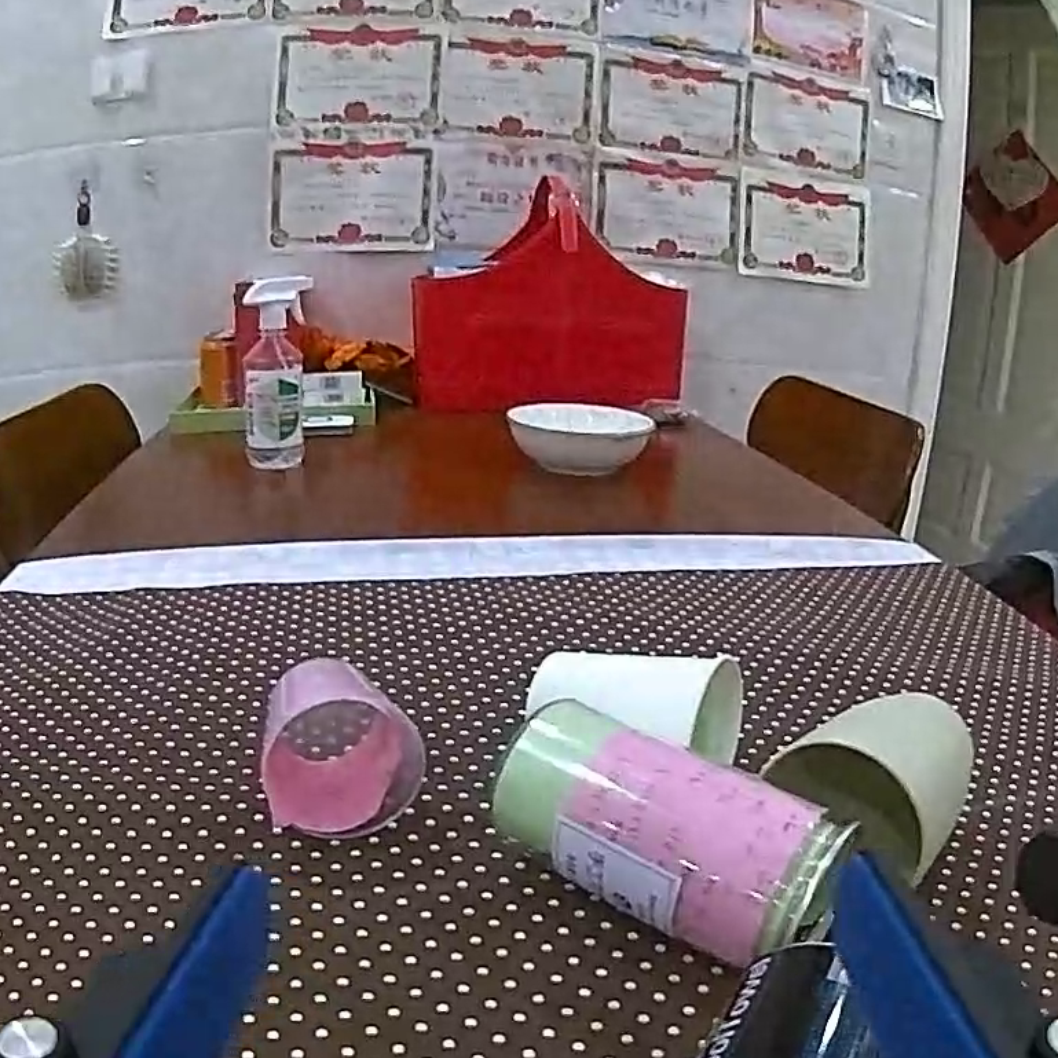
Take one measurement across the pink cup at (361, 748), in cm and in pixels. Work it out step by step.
Actual size ≈ 7.0 cm
Edge pixels: (260, 748), (423, 748)
Size in pixels = 423 − 260 = 163 px
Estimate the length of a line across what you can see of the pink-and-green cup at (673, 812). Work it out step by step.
Actual size ≈ 6.5 cm
Edge pixels: (626, 913), (700, 757)
Size in pixels = √((700 − 626)² + (913 − 757)²) = 173 px
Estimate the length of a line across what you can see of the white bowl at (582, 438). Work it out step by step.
Actual size ≈ 15.1 cm
Edge pixels: (512, 435), (647, 444)
Size in pixels = √((647 − 512)² + (444 − 435)²) = 135 px
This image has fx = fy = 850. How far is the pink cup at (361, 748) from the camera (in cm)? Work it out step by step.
Depth = focal length × actual size / size in pixels = 850 × 7.0 / 163 = 36.5 cm
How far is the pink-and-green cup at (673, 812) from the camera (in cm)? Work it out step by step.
Depth = focal length × actual size / size in pixels = 850 × 6.5 / 173 = 31.9 cm
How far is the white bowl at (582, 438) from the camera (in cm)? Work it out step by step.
Depth = focal length × actual size / size in pixels = 850 × 15.1 / 135 = 95.1 cm
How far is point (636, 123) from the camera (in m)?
1.280
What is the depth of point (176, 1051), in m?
0.079
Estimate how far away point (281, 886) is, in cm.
33.0
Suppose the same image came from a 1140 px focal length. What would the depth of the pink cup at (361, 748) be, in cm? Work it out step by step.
Depth = focal length × actual size / size in pixels = 1140 × 7.0 / 163 = 49.0 cm
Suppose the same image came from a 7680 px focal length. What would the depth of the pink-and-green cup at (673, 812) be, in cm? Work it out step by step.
Depth = focal length × actual size / size in pixels = 7680 × 6.5 / 173 = 288.6 cm
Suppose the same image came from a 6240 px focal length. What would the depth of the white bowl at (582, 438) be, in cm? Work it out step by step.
Depth = focal length × actual size / size in pixels = 6240 × 15.1 / 135 = 698.0 cm
